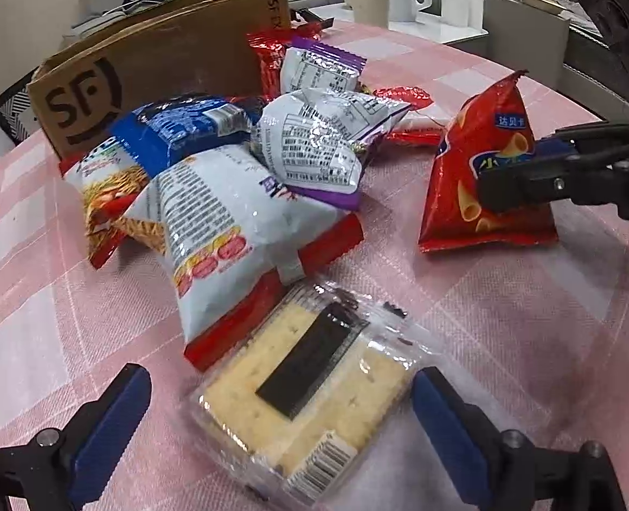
camera to the spot at pixel x=391, y=467 distance pls
Options: 0.12 meters | 0.20 meters
0.12 meters
How far are the spot at pixel x=353, y=186 and the spot at pixel x=64, y=400 from each other?
Options: 0.20 meters | 0.31 meters | 0.47 meters
0.20 meters
distance camera the spot at pixel x=64, y=400
Options: 0.14 meters | 0.68 meters | 0.31 meters | 0.07 meters
0.14 meters
What's the spatial distance between the spot at pixel x=459, y=379 and the spot at pixel x=391, y=467?
Options: 0.05 meters | 0.01 meters | 0.11 meters | 0.03 meters
0.05 meters
Looking at this photo, is the spot at pixel x=521, y=228 or the spot at pixel x=459, y=379 farther from where the picture was taken?
Options: the spot at pixel x=521, y=228 | the spot at pixel x=459, y=379
the spot at pixel x=521, y=228
The spot at pixel x=442, y=440 and the spot at pixel x=156, y=425: which is further from the camera?
Options: the spot at pixel x=156, y=425 | the spot at pixel x=442, y=440
the spot at pixel x=156, y=425
